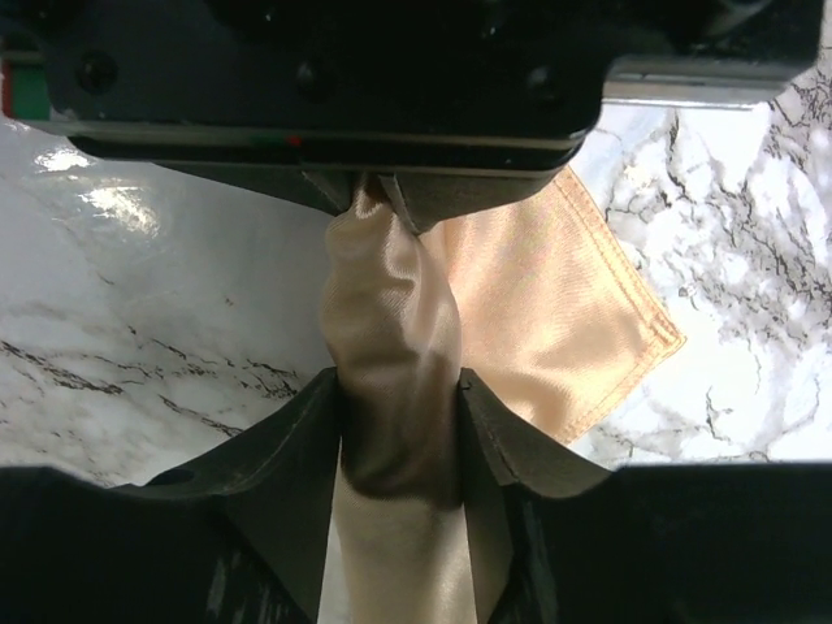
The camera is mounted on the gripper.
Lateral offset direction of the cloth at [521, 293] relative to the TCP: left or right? right
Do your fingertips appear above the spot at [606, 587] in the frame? yes
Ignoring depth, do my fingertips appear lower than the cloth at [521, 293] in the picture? yes
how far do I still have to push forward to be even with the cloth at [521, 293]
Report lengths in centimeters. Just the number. 3.1
